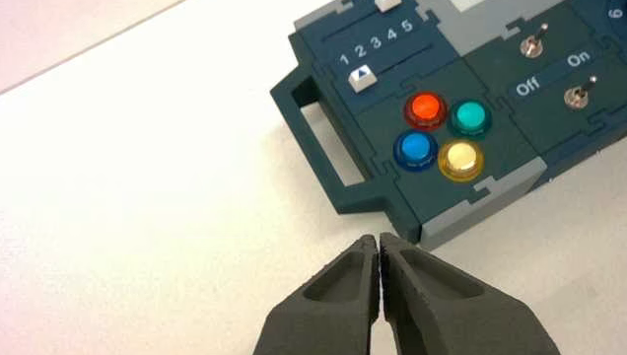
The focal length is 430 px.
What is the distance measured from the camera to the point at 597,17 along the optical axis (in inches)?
12.91

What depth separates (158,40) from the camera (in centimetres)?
52.2

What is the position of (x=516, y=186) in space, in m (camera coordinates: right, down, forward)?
(0.148, 0.007, 0.301)

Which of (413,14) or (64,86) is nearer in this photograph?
(413,14)

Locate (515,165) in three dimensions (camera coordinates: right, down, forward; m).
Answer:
(0.148, -0.009, 0.302)

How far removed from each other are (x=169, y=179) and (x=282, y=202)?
126 mm

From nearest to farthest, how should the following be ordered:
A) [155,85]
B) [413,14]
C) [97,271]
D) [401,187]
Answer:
[401,187] < [413,14] < [97,271] < [155,85]

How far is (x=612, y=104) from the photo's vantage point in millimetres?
302

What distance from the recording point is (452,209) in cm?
30.1

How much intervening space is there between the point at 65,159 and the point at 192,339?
25.1 cm

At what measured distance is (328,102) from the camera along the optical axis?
350mm

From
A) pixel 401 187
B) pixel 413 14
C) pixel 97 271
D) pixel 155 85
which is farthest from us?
pixel 155 85

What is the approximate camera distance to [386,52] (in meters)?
0.355

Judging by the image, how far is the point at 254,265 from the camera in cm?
40.8

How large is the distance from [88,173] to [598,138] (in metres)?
0.487

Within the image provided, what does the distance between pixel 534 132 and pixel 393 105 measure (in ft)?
0.357

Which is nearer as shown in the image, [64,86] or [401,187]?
[401,187]

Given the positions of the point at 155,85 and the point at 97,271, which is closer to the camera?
the point at 97,271

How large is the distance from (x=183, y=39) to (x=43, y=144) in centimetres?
19.5

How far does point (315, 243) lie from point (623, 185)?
0.286 meters

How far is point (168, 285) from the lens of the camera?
41.9 cm

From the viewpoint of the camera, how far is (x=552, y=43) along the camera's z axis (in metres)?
0.328

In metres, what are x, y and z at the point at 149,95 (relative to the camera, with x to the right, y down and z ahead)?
(-0.184, -0.093, 0.498)
